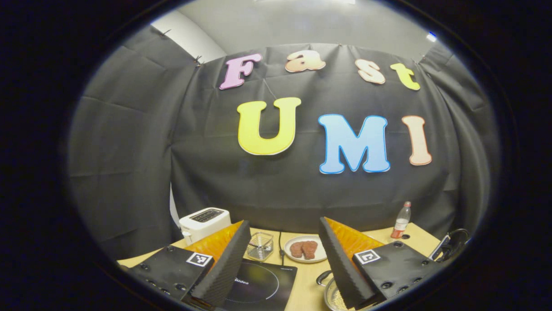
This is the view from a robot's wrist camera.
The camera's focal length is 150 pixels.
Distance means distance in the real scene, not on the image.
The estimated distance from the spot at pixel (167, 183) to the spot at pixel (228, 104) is 70.9 centimeters.
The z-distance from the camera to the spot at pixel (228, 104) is 81.4 centimeters.
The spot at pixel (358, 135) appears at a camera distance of 62.7 centimeters.
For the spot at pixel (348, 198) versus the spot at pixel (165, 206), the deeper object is the spot at pixel (165, 206).
